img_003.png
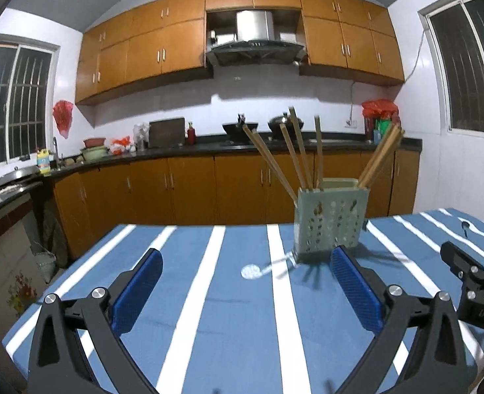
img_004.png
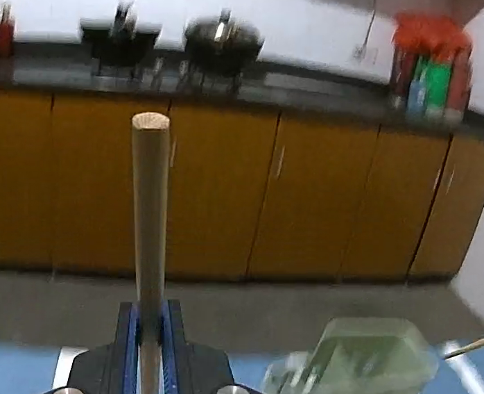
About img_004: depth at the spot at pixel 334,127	1467 mm
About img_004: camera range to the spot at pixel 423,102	1823 mm
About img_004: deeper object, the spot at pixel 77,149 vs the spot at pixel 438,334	the spot at pixel 438,334
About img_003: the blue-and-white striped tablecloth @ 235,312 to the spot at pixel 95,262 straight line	312 mm
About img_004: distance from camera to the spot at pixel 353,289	1786 mm
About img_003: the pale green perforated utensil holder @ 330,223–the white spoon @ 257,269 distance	145 mm
